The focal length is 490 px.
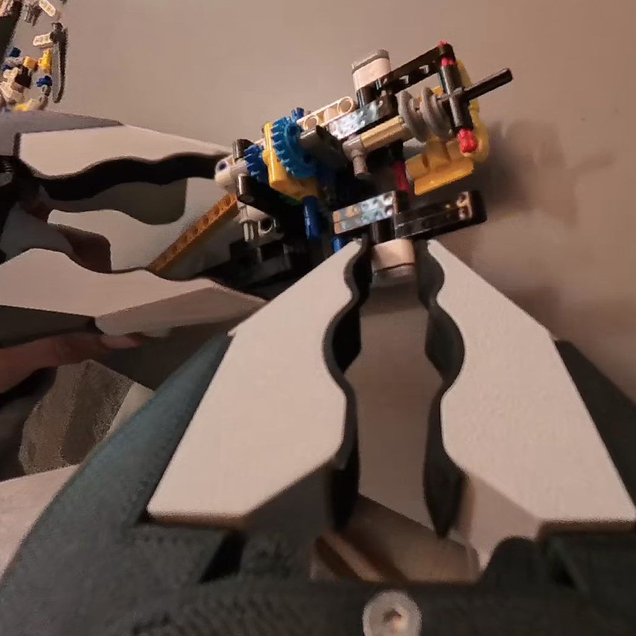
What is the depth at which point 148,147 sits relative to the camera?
0.224 m

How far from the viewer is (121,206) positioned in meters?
0.255

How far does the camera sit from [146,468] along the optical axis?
76 mm

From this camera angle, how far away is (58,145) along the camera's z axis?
22.4cm

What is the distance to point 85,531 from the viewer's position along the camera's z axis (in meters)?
0.070

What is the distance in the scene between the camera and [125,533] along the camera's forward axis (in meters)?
0.069

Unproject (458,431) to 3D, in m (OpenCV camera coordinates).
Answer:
(0.023, 0.017, 0.074)

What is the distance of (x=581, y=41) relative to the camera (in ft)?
0.528

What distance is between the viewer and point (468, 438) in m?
0.073

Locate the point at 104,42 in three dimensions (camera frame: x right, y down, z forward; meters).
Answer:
(-0.146, -0.199, 0.364)

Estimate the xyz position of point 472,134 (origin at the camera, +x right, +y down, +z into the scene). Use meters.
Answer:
(0.052, -0.061, 0.149)

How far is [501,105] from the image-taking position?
17.9cm
